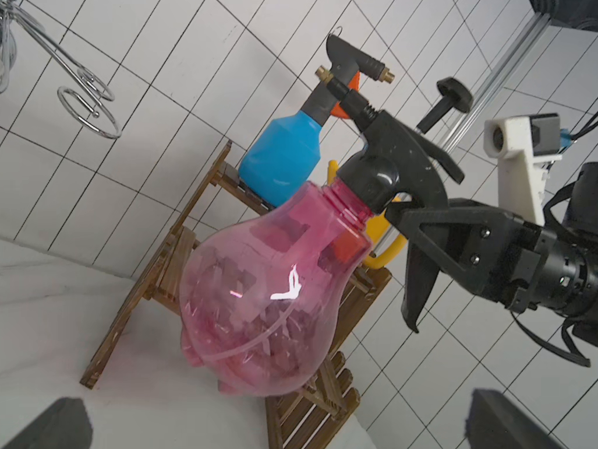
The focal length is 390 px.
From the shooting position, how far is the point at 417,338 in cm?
90.1

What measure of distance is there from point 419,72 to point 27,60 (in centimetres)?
71.4

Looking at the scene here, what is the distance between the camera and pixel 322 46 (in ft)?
2.25

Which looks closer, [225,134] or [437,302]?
[225,134]

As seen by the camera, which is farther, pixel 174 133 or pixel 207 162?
pixel 207 162

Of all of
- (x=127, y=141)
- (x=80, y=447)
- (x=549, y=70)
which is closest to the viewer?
(x=80, y=447)

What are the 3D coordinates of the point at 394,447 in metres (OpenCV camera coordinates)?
(0.187, 0.421, 0.869)

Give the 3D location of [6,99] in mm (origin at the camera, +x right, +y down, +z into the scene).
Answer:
(-375, -149, 452)

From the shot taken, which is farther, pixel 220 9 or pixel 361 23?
pixel 361 23

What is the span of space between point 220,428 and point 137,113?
1.447 feet

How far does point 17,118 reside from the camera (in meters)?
0.47

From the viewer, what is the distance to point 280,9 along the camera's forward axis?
612 millimetres

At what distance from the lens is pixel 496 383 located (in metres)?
0.79

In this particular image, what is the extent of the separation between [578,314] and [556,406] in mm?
508

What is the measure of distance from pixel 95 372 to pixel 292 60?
533mm

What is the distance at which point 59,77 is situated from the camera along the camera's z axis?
0.48 metres

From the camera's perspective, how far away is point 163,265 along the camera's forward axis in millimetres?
464

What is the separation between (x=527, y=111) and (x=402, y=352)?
22.02 inches

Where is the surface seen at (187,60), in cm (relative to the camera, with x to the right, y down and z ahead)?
(-17.3, -23.9, 57.3)

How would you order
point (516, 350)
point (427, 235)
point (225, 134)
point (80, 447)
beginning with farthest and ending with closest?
point (516, 350) > point (225, 134) > point (427, 235) > point (80, 447)

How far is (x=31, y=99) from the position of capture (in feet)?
1.55

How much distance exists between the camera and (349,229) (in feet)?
1.06

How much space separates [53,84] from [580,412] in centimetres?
92.8
